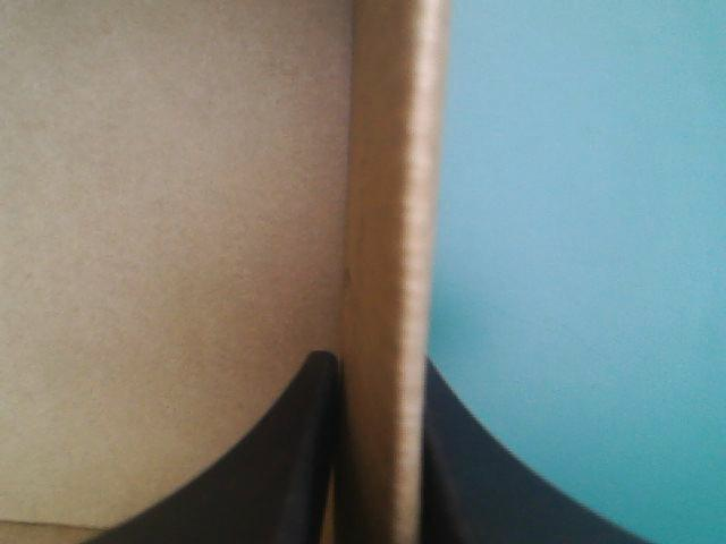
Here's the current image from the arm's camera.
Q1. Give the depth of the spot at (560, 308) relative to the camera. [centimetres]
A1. I'd say 18.7cm.

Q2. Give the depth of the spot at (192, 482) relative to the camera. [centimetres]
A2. I'd say 7.2cm.

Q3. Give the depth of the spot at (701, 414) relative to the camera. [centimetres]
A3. I'd say 19.1cm.

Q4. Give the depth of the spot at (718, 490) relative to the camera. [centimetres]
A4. I'd say 19.4cm.

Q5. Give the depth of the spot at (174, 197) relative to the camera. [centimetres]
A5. I'd say 14.9cm.

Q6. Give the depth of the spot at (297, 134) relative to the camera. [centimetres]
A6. I'd say 14.8cm.

